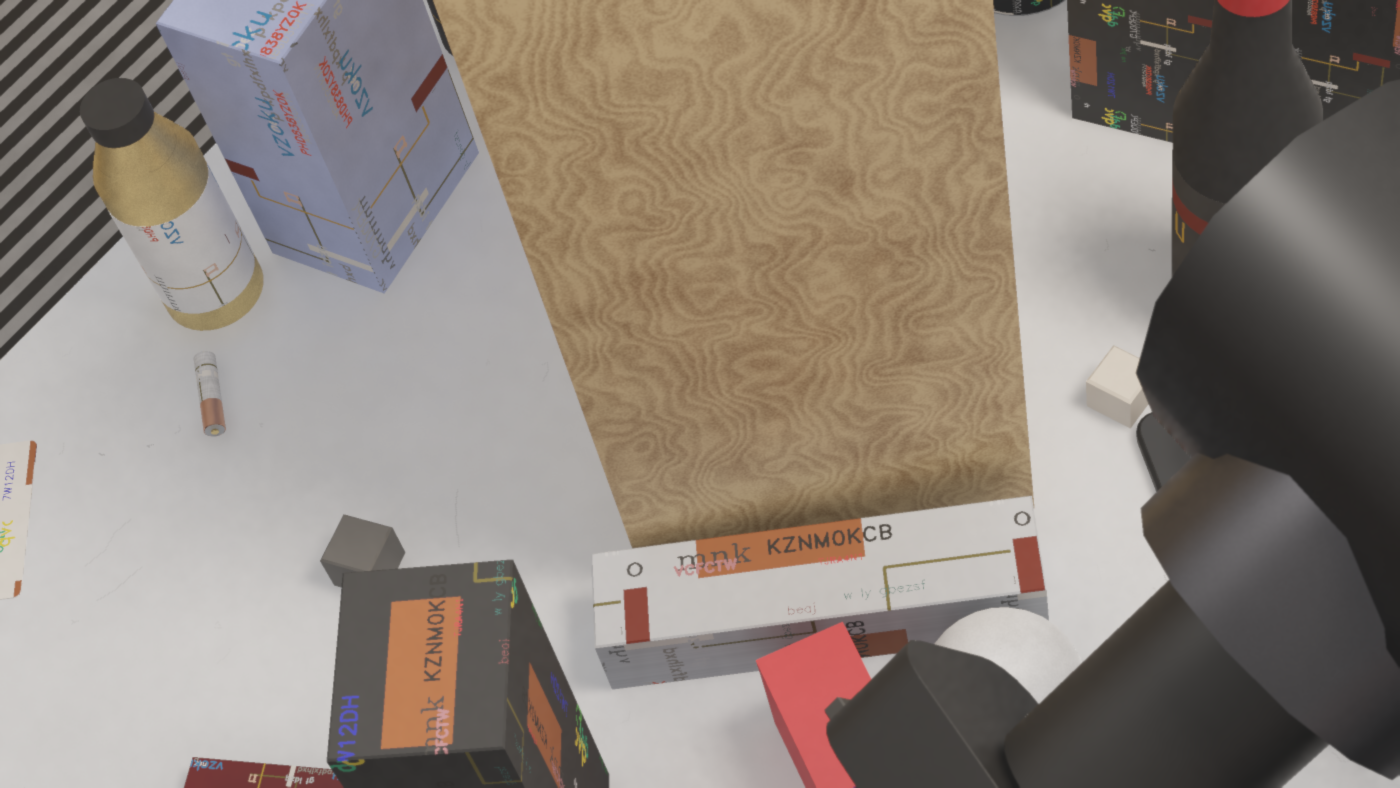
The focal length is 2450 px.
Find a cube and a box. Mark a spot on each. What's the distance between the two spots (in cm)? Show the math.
Cube: at (1116, 388), depth ~ 107.5 cm
Box: at (810, 589), depth ~ 102.4 cm
Difference in the image plane ~ 16.0 cm
Depth difference = 107.5 - 102.4 = 5.1 cm
Total distance = sqrt(difference in the image plane**2 + depth difference**2) = sqrt(16.0**2 + 5.1**2) = 16.8 cm
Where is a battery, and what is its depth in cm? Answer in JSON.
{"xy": [209, 393], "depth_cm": 116.6}
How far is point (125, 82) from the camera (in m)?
1.10
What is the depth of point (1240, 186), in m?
0.99
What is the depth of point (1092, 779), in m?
0.56
